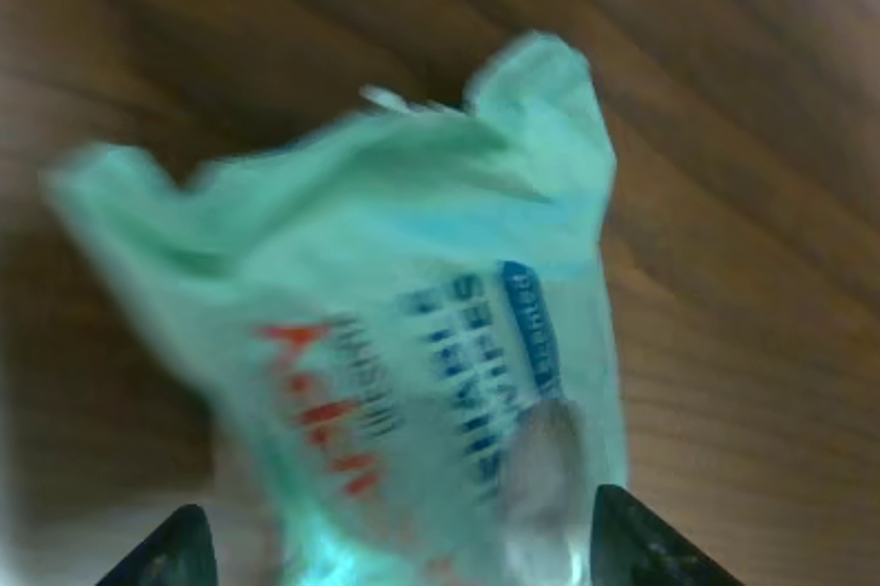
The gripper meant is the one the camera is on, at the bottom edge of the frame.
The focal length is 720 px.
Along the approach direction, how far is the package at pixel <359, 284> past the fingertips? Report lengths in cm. 1.4 centimetres
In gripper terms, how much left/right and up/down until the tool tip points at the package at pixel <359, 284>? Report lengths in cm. Left by 0.3 centimetres; up by 3.4 centimetres
